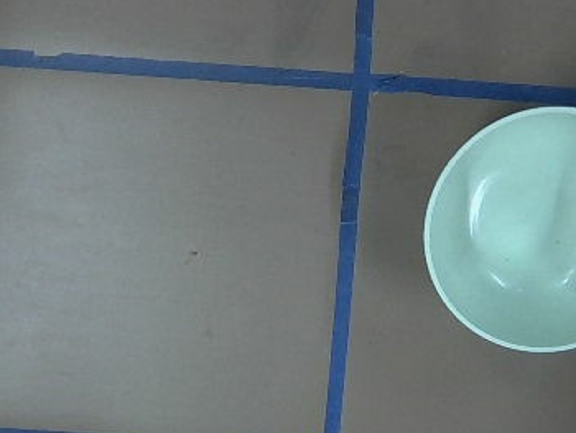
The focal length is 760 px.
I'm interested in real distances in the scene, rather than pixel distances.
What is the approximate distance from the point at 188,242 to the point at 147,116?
0.080 meters

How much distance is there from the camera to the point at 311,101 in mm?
452

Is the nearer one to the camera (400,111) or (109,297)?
(400,111)

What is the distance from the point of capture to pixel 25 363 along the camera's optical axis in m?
0.492

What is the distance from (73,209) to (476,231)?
9.66 inches

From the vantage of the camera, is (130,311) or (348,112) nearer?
(348,112)

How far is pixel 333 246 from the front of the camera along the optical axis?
46.7 cm

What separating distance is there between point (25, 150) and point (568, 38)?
32.8 cm

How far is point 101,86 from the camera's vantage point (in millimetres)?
456

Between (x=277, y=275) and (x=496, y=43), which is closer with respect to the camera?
(x=496, y=43)

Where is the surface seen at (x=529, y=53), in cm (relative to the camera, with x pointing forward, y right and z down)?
(44.0, 14.1, -9.6)

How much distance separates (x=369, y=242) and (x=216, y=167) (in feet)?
0.340

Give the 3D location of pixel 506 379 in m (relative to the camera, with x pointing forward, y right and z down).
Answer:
(0.478, 0.140, 0.105)

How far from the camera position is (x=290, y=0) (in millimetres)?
441

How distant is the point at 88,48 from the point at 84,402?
221 millimetres

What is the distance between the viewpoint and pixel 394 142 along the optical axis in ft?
1.489

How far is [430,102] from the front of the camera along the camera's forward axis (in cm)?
44.9

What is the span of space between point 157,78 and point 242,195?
8.5 centimetres

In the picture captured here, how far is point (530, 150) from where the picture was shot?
444mm

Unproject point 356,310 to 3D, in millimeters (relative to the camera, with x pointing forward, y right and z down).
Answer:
(474, 43, 59)

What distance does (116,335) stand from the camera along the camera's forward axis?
1.590 feet
